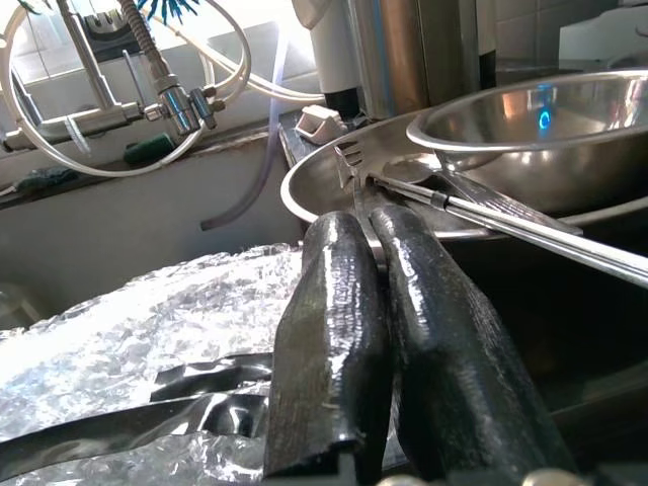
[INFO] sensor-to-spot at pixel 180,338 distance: 0.121 m
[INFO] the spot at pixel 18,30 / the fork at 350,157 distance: 0.488 m
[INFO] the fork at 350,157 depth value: 0.244 m
